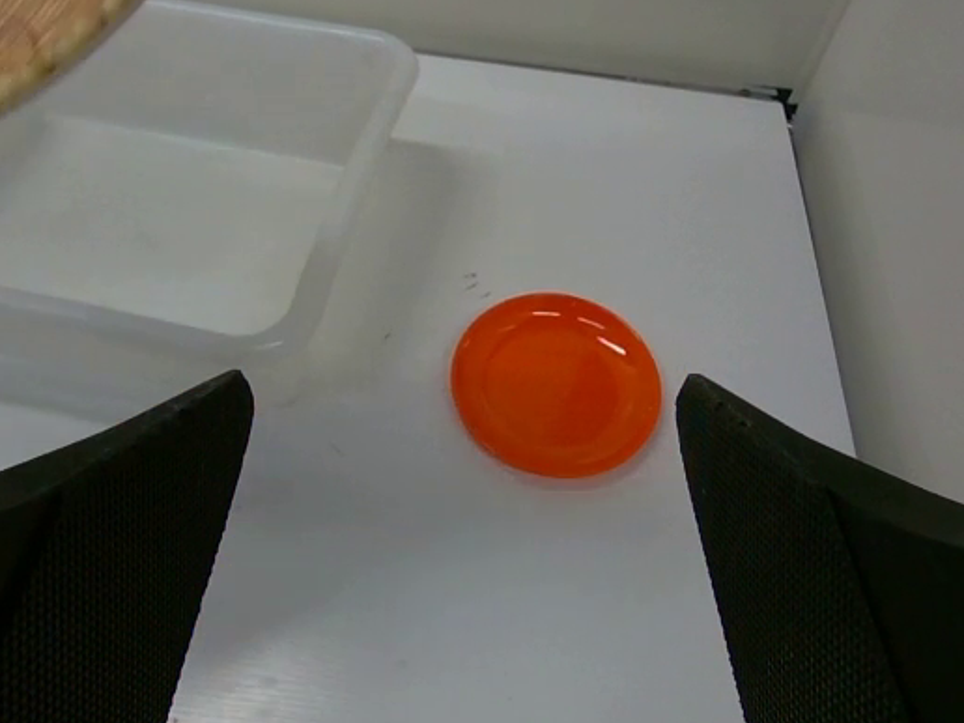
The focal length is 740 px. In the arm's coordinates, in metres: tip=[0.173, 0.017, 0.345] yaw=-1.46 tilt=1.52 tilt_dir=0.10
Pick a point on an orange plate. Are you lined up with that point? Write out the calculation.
Orange plate: at (553, 383)
Going straight down, the gripper lands at: (449, 681)
Error right in the image ≈ 0.069 m
Error up in the image ≈ 0.197 m
Image right, in the arm's axes = (cos(yaw), sin(yaw)) = (cos(-1.46), sin(-1.46)) = (0.111, -0.994)
Image up, in the arm's axes = (-sin(yaw), cos(yaw)) = (0.994, 0.111)
Move = error right · image right + error up · image up = 0.069 · (0.111, -0.994) + 0.197 · (0.994, 0.111) = (0.203, -0.047) m
New position = tip + move = (0.173, 0.017) + (0.203, -0.047) = (0.376, -0.030) m
Length of the move = √(0.203² + (-0.047)²) = 0.208 m
Lined up (within 0.02 m)? 0.208 ≥ 0.02, so no
